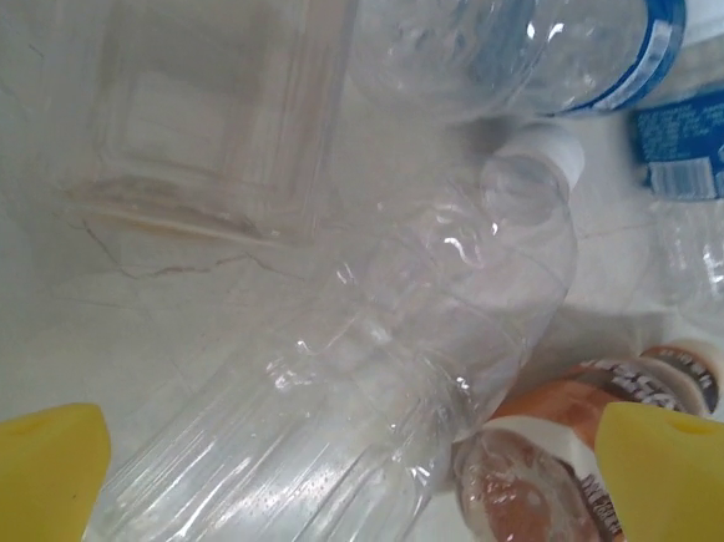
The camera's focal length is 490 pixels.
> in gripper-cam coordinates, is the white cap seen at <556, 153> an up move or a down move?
up
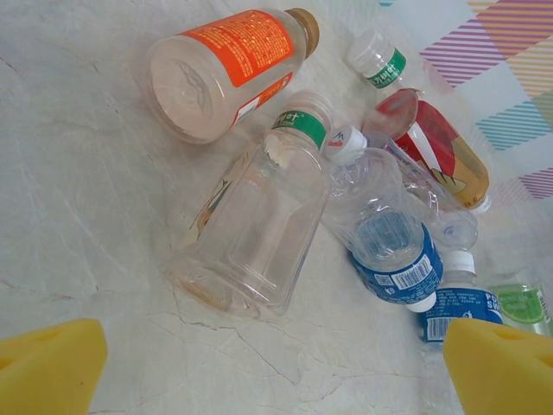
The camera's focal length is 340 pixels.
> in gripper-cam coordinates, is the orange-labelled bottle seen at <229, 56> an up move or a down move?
up
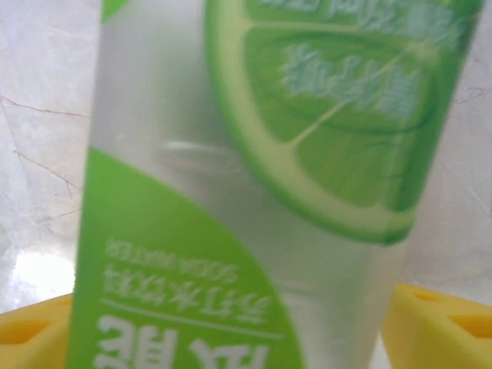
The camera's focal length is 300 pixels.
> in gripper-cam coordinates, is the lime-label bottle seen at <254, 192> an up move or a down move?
up
